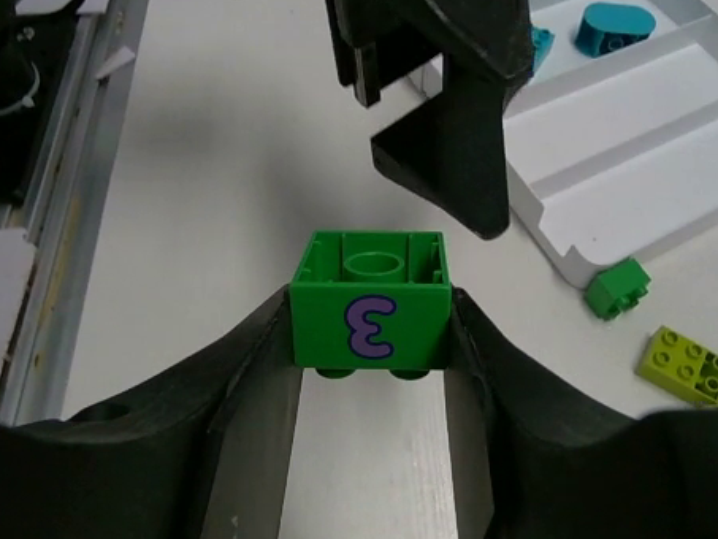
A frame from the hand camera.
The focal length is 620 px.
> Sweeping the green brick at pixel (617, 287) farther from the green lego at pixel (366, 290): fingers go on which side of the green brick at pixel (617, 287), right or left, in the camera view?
Left.
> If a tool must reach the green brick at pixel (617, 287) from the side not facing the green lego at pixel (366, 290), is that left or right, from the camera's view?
Right.
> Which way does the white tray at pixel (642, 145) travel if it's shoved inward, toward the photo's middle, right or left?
Left.
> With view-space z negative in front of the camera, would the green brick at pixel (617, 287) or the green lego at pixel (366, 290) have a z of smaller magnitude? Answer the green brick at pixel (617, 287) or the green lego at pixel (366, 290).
The green lego.
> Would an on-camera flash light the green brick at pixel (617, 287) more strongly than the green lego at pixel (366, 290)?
No.
